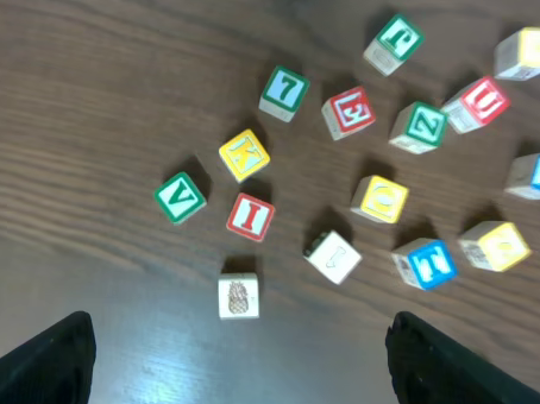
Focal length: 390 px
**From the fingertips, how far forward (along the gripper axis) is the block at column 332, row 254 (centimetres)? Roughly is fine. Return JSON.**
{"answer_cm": 18}

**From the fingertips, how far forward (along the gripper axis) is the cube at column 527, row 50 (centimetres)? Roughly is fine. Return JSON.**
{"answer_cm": 26}

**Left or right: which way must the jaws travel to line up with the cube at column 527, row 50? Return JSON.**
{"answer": "right"}

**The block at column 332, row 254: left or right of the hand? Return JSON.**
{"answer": "right"}

